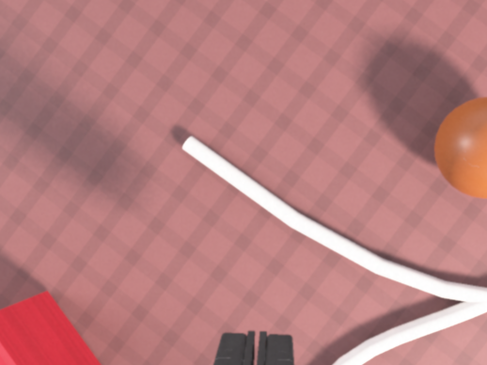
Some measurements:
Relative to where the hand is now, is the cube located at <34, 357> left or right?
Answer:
Left.
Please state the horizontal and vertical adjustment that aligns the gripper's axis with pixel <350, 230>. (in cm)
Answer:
Right 3 cm; up 2 cm.
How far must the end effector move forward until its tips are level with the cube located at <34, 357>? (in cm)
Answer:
2 cm.
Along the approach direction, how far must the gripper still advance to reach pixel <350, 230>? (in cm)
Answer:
5 cm.
